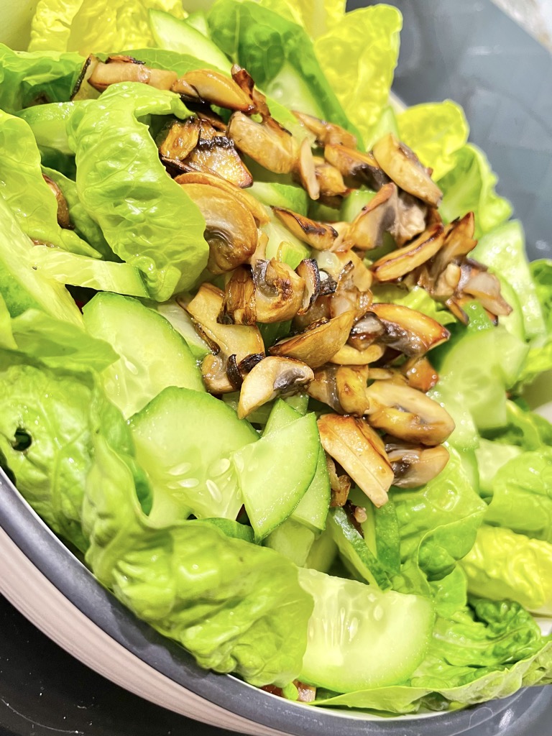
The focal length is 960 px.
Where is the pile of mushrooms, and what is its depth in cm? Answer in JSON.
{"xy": [325, 284], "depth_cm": 31.7}
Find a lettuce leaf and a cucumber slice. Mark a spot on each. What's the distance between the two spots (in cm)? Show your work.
Lettuce leaf: pixel (195, 582), depth ≈ 25.6 cm
Cucumber slice: pixel (190, 454), depth ≈ 27.5 cm
Offset across the image ≈ 3.3 cm
Depth offset = 27.5 - 25.6 = 1.9 cm
Distance = √(offset across the image² + depth offset²) = √(3.3² + 1.9²) = 3.8 cm
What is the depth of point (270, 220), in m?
0.322
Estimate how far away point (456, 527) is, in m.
0.332
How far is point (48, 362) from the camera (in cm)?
26.5
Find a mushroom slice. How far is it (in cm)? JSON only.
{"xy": [224, 226], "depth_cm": 30.0}
